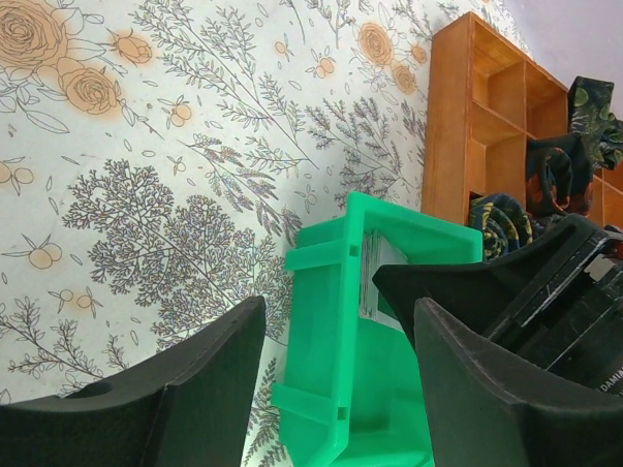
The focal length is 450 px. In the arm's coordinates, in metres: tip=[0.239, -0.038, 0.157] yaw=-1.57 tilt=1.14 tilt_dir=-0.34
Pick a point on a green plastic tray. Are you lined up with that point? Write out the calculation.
Green plastic tray: pixel (371, 397)
Going straight down, the gripper lands at: (195, 315)
Offset right in the picture ≈ 0.139 m
Offset up in the picture ≈ -0.061 m
Picture right, in the arm's axes = (cos(yaw), sin(yaw)) = (cos(-1.57), sin(-1.57)) = (0.001, -1.000)
Picture up, in the arm's axes = (-sin(yaw), cos(yaw)) = (1.000, 0.001)
Move = offset right × picture right + offset up × picture up = 0.139 × (0.001, -1.000) + (-0.061) × (1.000, 0.001) = (-0.061, -0.139) m
New position = tip + move = (0.239, -0.038) + (-0.061, -0.139) = (0.178, -0.177) m
Distance to move = √((-0.061)² + (-0.139)²) = 0.152 m
Lined up (within 0.02 m)? 0.152 ≥ 0.02, so no
